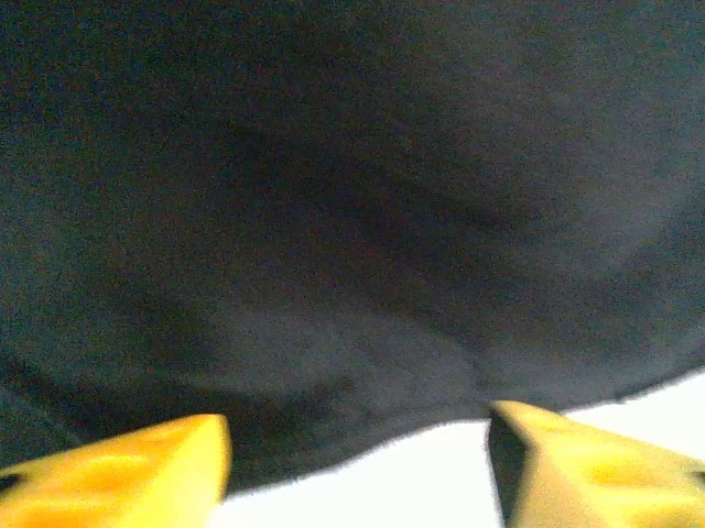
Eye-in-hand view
<question>The distance from the gripper fingertips to the t-shirt @ 353,198 is what? Reply in plain English.</question>
<answer>0.053 m.</answer>
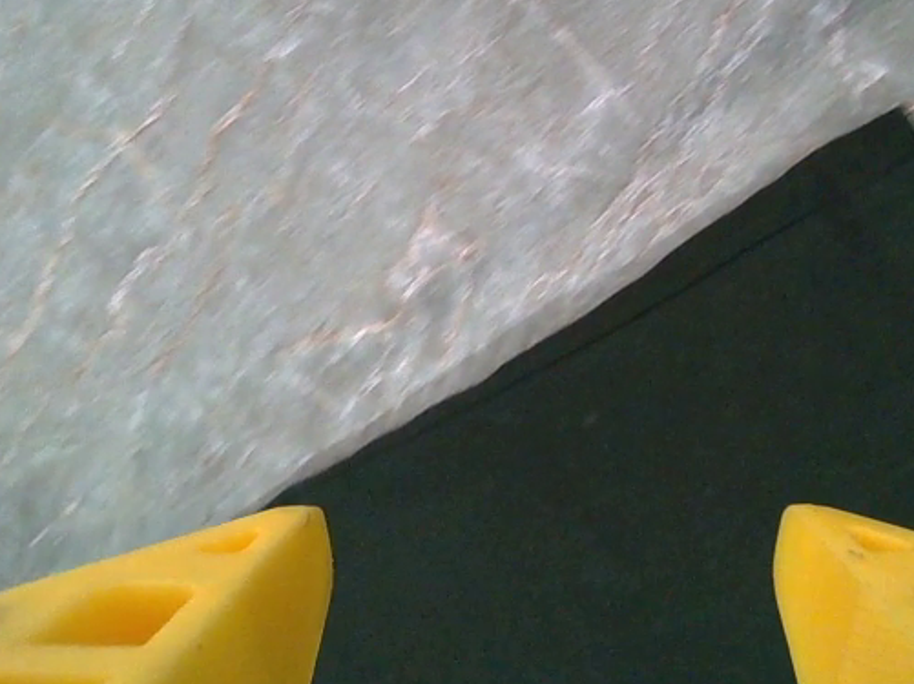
<question>The distance from the gripper fingertips to the black cloth @ 688,442 is what? Reply in plain English.</question>
<answer>0.093 m.</answer>
